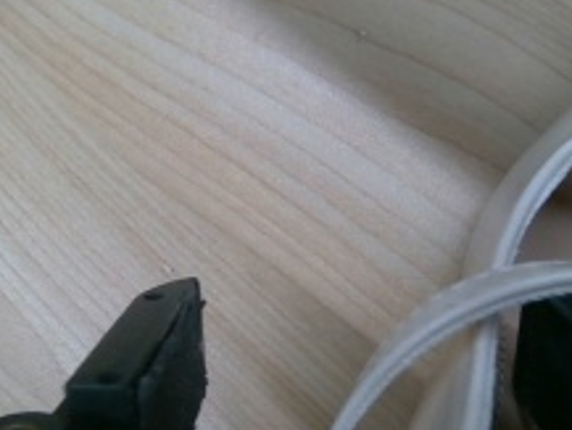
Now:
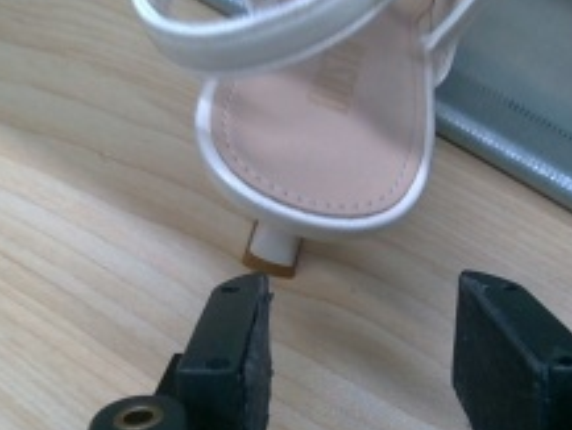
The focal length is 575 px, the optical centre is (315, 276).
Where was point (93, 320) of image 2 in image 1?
[348, 257]
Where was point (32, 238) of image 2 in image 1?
[273, 145]
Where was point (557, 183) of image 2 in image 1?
out of view
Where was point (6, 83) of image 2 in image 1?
out of view
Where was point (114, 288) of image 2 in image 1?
[373, 218]
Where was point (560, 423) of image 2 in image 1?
on the gripper
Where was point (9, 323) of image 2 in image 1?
[249, 251]
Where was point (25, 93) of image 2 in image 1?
out of view
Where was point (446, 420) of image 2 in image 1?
out of view
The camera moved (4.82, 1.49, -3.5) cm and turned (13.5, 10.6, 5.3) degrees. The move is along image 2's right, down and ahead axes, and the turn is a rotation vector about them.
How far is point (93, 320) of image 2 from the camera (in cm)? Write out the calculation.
Match in image 1: (348, 257)
Lens distortion: small
Without the rotation = (348, 257) rotated by (-13.5, -10.6, -5.3) degrees = (245, 397)
Shift in x = 245 − 93 = 152 px
Pixels from centre = 245 − 315 = -70 px
Depth = (focal length × move right − pixels from centre × move ahead) ÷ shift = (575 × 4.82 − (-70) × (-3.5)) ÷ 152 = (2771.5 − 245) ÷ 152 = 2526.5 ÷ 152 = 16.6 cm
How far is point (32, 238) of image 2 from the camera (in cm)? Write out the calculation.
Match in image 1: (273, 145)
Lens distortion: small
Without the rotation = (273, 145) rotated by (-13.5, -10.6, -5.3) degrees = (160, 290)
Shift in x = 160 − 32 = 128 px
Pixels from centre = 160 − 315 = -155 px
Depth = (focal length × move right − pixels from centre × move ahead) ÷ shift = (575 × 4.82 − (-155) × (-3.5)) ÷ 128 = (2771.5 − 542.5) ÷ 128 = 2229 ÷ 128 = 17.4 cm
